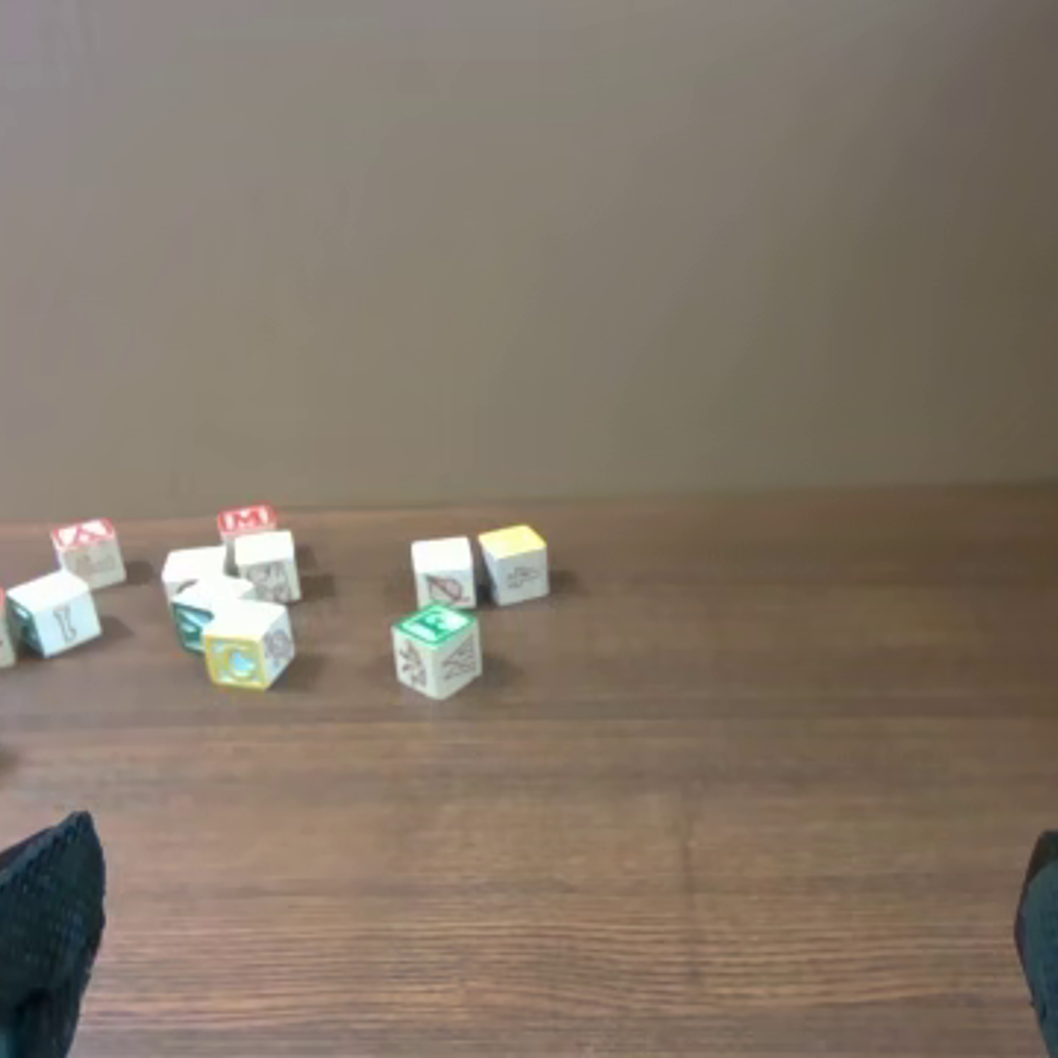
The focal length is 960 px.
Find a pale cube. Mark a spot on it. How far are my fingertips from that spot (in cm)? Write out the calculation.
Where the fingertips would meet: at (559, 876), depth ≈ 9.5 cm
Pale cube: at (436, 636), depth ≈ 43.3 cm
Forward = object depth − fingertip depth = 43.3 − 9.5 = 33.8 cm
Right of the fingertips ≈ -5.6 cm
Down from the fingertips ≈ 1.5 cm
Distance = √(forward² + right² + down²) = √(33.8² + (-5.6)² + 1.5²) = 34.3 cm
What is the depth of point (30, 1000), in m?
0.083
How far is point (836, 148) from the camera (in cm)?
55.2
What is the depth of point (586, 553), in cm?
56.7
